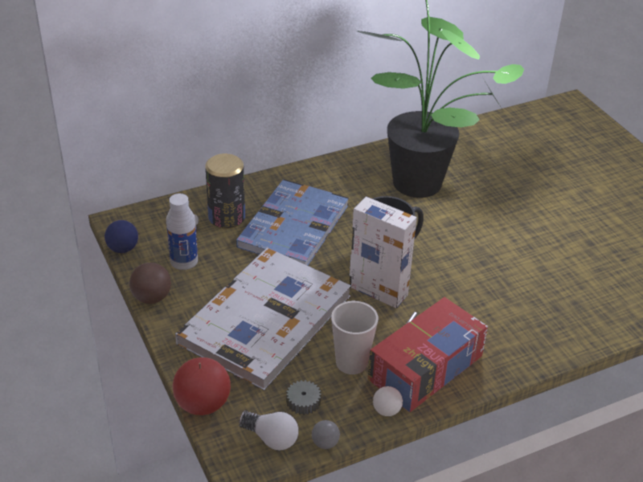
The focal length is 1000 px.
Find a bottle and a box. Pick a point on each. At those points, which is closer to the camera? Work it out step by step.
Bottle: pixel (182, 233), depth ≈ 164.7 cm
Box: pixel (427, 353), depth ≈ 147.6 cm
Depths: 147.6 < 164.7
Answer: box
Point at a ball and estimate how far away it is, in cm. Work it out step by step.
Pixel: (387, 401)
Edge pixels: (373, 401), (402, 401)
Apparent size = 402 − 373 = 29 px
Actual size ≈ 4.2 cm
Depth = focal length × actual size / apparent size = 1000 × 4.2 / 29 = 144.8 cm
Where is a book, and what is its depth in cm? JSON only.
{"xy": [264, 317], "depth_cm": 158.4}
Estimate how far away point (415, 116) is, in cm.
185.8
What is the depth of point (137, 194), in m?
1.96
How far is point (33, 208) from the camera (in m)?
3.23
